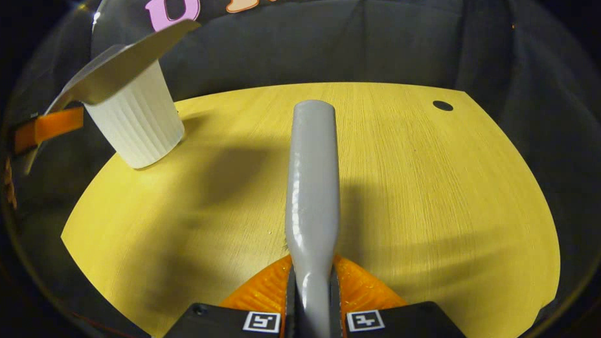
Which object has the greater depth, point (285, 301) or the small grey broom located at (312, 180)?
The small grey broom located at (312, 180)

Which object has the greater depth, point (254, 324) or point (357, 285)?
Point (357, 285)

Which object has the greater depth, point (297, 233) or point (429, 232)?
Point (429, 232)

I want to know how far point (313, 219) is from the camera. Report lengths in centimetres.
11.3 centimetres

